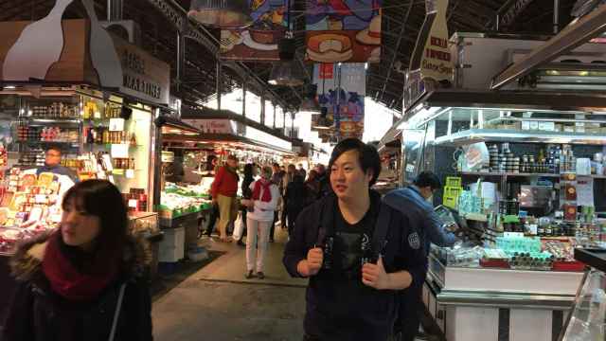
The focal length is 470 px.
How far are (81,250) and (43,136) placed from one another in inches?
170

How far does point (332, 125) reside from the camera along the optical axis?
586 inches

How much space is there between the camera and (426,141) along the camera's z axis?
20.9 feet

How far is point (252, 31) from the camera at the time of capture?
728cm

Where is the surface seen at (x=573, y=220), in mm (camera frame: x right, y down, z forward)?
(3229, 594, 5633)

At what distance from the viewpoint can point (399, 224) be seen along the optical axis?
2.15 m

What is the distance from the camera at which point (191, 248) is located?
26.5ft

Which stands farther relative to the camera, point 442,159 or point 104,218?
point 442,159

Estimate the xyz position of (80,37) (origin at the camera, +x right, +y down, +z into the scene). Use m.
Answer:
(-2.29, -1.37, 4.85)

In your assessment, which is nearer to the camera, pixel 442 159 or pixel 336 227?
pixel 336 227

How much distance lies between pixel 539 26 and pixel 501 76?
1033 cm

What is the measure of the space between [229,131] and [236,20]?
20.3 ft

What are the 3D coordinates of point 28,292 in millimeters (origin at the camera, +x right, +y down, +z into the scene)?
(-1038, 461, 1785)

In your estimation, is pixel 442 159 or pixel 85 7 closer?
pixel 85 7

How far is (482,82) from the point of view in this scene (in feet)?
16.6

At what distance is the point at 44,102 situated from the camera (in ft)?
18.0

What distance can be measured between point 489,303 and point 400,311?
7.55 feet

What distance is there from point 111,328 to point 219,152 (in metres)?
12.0

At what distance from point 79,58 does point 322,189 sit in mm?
4830

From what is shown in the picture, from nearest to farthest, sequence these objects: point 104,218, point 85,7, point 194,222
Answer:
1. point 104,218
2. point 85,7
3. point 194,222

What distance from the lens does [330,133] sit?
1719 cm

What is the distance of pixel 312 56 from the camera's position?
7.25m

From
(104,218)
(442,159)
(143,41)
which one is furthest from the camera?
(143,41)
